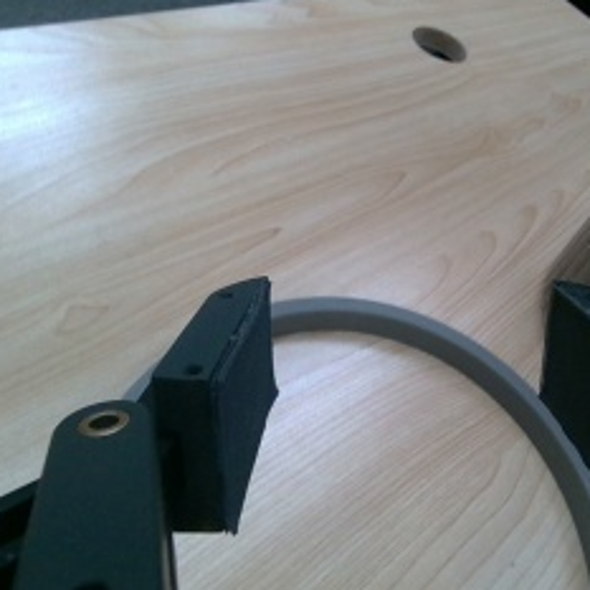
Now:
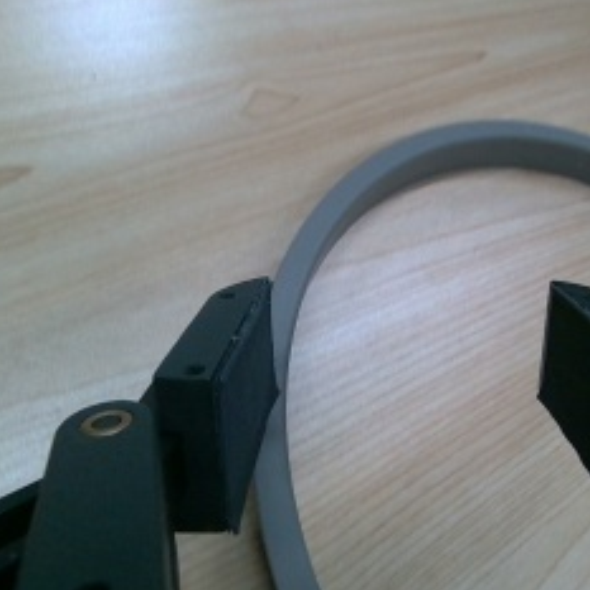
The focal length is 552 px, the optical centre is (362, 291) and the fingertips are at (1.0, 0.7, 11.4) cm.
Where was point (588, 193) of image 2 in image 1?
[366, 341]
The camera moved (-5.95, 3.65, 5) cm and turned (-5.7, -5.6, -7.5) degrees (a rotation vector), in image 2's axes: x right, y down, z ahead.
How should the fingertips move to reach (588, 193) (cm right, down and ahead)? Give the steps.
Match in image 1: (366, 341)
Lens distortion: small
Corrected for the turn = (366, 341) rotated by (5.7, 5.6, 7.5) degrees = (417, 290)
Parallax in x = 417 - 588 = -171 px
Pixels from centre = 417 - 362 = 55 px
Depth = (focal length * move right - pixels from centre * move ahead) / parallax = (552 * (-5.95) - 55 * 5) / (-171) = (-3284.4 - 275) / (-171) = -3559.4 / (-171) = 20.8 cm
Right of the camera = (x - centre x) * depth / focal length = (588 - 362) * 20.8 / 552 = 8.5 cm
Down from the camera = (y - centre y) * depth / focal length = (193 - 291) * 20.8 / 552 = -3.7 cm
From the fingertips = (right, down, depth) - fingertips = (8.5, -3.7, 20.8) - (1.0, 0.7, 11.4) = (7.5, -4.4, 9.4) cm
Is that point where the fingertips would close? no
